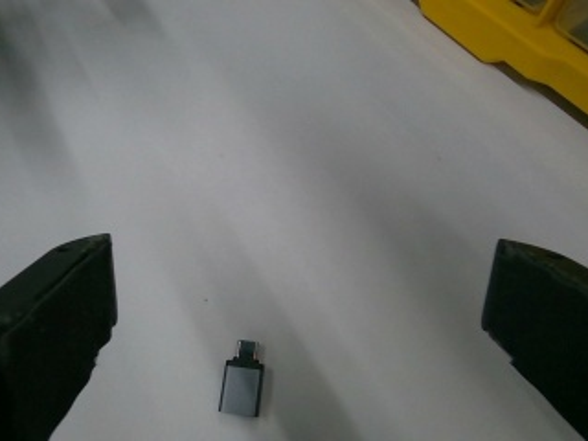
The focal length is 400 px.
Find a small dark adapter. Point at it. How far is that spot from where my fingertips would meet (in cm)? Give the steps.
Where the fingertips would meet: pixel (289, 251), depth ≈ 11.2 cm
Small dark adapter: pixel (243, 370), depth ≈ 14.7 cm
Ahead = object depth - fingertip depth = 14.7 - 11.2 = 3.5 cm
Right of the fingertips ≈ -1.4 cm
Down from the fingertips ≈ 4.7 cm
Distance = √(ahead² + right² + down²) = √(3.5² + (-1.4)² + 4.7²) = 6.0 cm
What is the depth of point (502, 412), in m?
0.141
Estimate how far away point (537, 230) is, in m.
0.168
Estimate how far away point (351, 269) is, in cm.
16.8
